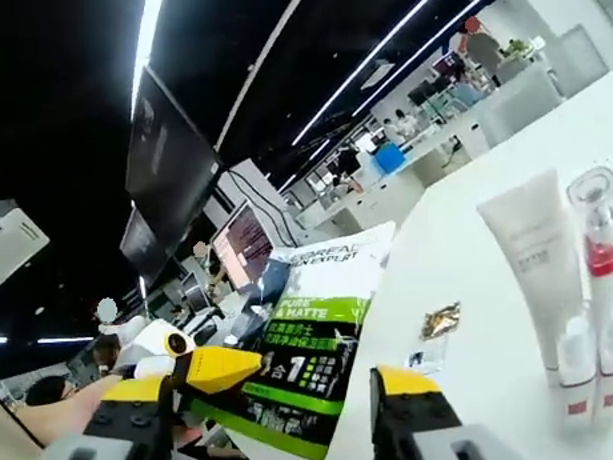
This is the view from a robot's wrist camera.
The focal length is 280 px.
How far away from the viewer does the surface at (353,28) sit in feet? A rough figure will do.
10 feet.
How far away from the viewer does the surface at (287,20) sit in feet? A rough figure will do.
8 feet.
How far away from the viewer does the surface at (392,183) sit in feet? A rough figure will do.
9 feet.
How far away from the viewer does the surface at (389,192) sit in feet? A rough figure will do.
9 feet.
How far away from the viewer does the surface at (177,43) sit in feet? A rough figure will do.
6 feet.
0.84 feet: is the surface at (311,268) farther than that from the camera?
No.
